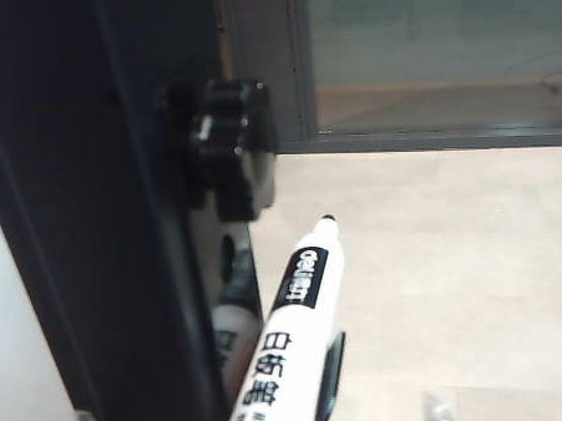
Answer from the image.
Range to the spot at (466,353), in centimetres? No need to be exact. 122 cm.
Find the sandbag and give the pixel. I can't spot any sandbag.
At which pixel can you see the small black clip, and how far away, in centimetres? (330,381), 11 cm
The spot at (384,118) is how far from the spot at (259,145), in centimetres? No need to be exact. 201 cm.
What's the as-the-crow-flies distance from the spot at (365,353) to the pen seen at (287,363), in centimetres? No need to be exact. 120 cm.
